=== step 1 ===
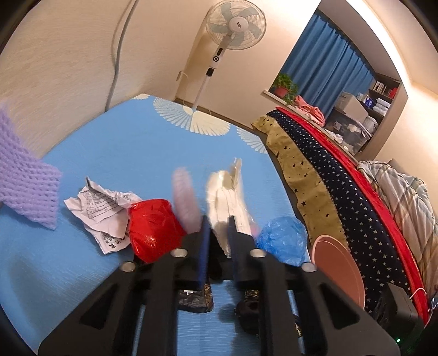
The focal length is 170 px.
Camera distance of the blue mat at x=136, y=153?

26.9 centimetres

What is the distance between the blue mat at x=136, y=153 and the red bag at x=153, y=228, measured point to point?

16.8 centimetres

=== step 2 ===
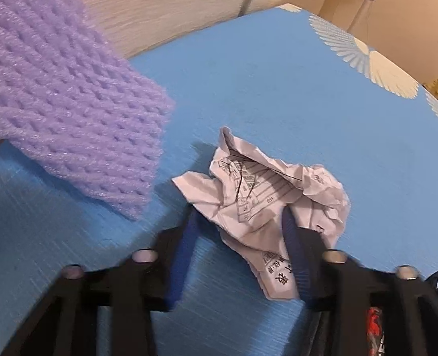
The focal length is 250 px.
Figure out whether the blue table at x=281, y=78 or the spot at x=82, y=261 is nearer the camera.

the spot at x=82, y=261

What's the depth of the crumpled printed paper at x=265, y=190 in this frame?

13.3 centimetres

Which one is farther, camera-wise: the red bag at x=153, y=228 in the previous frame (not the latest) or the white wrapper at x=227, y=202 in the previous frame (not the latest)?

the red bag

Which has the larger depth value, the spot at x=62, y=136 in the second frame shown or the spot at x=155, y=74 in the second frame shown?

the spot at x=155, y=74 in the second frame shown

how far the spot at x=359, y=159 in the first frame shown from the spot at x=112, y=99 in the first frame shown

287.8 centimetres

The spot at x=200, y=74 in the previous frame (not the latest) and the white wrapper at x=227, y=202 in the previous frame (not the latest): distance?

152.2 centimetres

